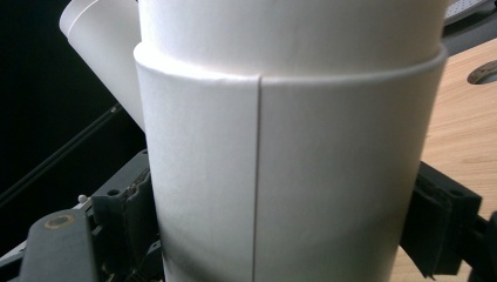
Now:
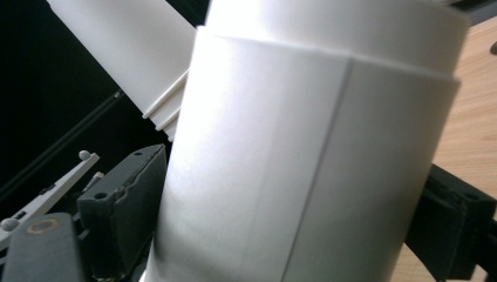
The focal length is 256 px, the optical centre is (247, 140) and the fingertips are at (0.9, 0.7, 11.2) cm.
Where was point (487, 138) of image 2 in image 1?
[465, 161]
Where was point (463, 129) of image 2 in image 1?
[443, 153]
